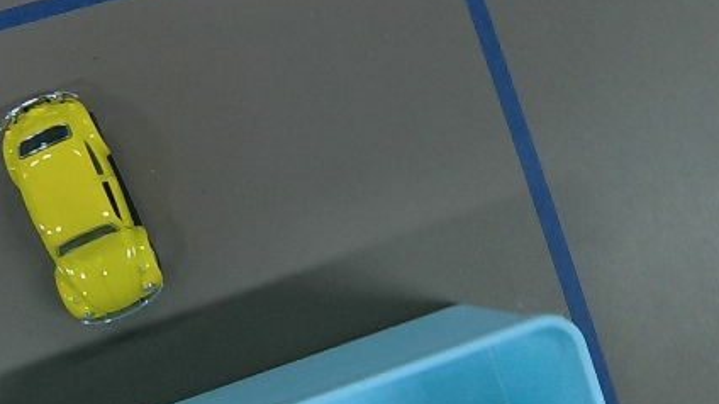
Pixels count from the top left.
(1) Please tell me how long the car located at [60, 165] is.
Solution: 0.119 m
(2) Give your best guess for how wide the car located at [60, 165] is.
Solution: 0.046 m
